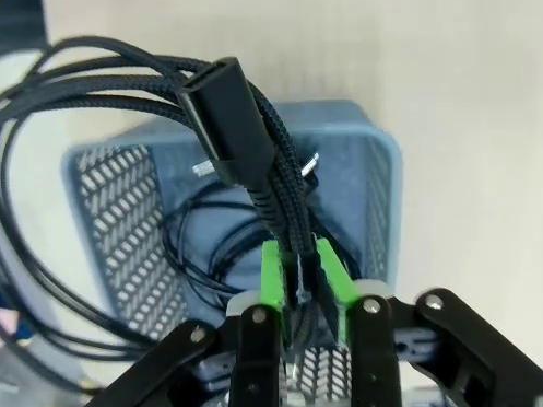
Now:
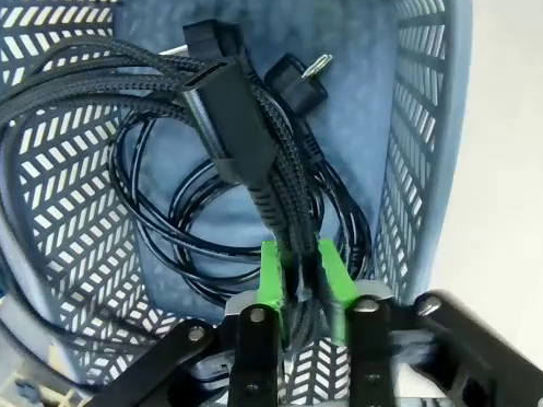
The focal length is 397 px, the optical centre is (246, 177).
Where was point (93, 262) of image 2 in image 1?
[156, 315]
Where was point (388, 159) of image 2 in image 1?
[367, 219]
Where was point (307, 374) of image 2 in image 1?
[326, 378]
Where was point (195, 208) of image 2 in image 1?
[227, 265]
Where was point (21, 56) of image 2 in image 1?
[94, 185]
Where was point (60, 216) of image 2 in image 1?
[134, 288]
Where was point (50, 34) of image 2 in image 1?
[110, 161]
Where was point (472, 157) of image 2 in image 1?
[432, 207]
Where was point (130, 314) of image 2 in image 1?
hidden
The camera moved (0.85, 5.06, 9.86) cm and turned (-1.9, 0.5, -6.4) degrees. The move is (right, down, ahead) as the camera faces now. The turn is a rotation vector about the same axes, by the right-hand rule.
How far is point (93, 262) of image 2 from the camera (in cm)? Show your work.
In image 1: (156, 315)
Lens distortion: too large to triangulate
Depth by eye ≈ 28.2 cm
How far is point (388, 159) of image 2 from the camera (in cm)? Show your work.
In image 1: (367, 219)
Lens distortion: too large to triangulate
Depth by eye ≈ 25.5 cm
